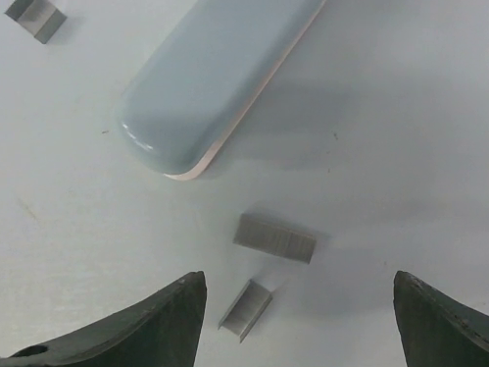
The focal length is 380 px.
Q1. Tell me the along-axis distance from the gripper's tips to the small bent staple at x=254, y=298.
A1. 0.008 m

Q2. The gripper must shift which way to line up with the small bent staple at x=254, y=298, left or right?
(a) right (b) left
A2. (b)

